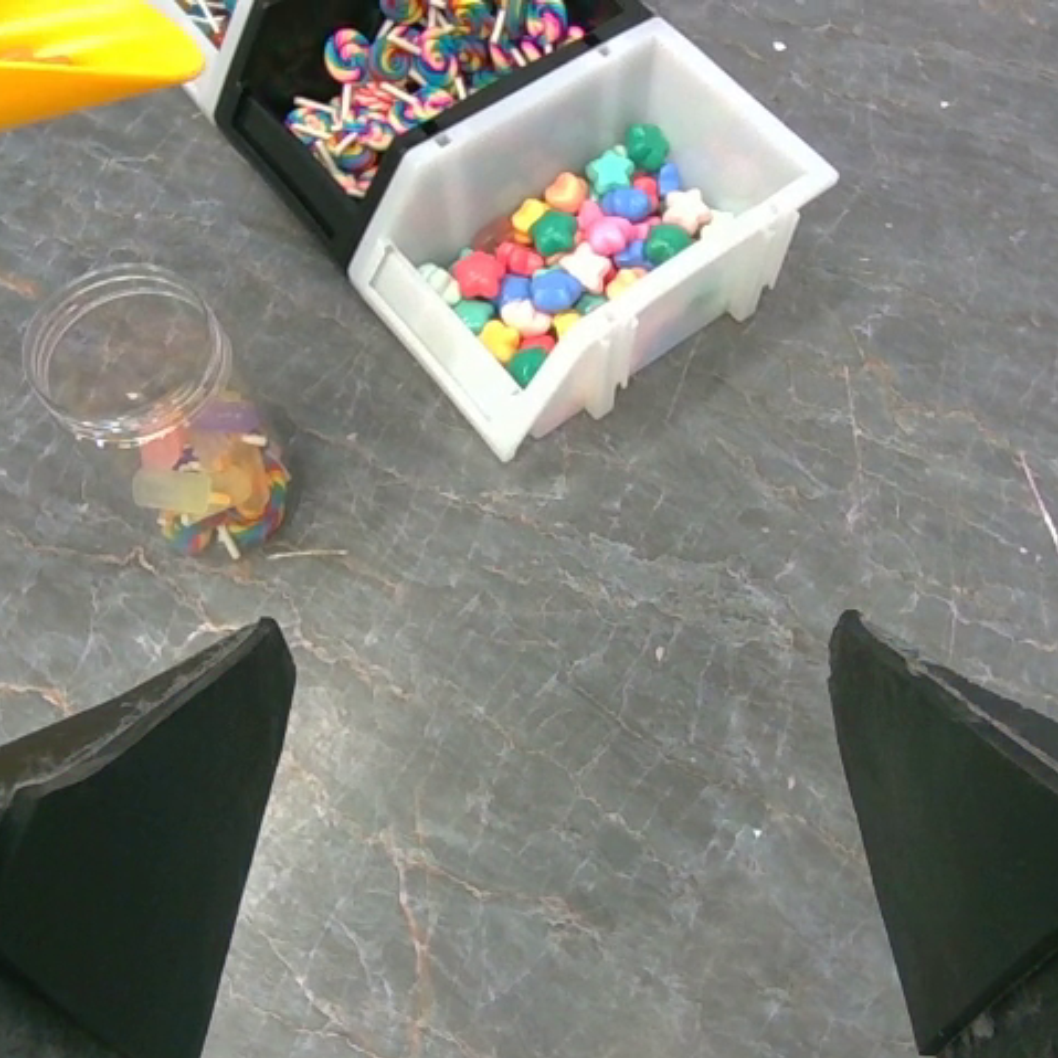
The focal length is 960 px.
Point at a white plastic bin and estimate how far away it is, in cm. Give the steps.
Pixel: (646, 78)
Edges: (409, 350), (762, 108)
Span in pixels = sqrt((762 - 409)**2 + (350 - 108)**2) = 428 px
Physical span ~ 18.8 cm
Distance = focal length * physical span / span in pixels = 960 * 18.8 / 428 = 42.2 cm
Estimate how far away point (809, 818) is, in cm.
37.2
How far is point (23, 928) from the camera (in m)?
0.076
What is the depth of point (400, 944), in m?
0.351
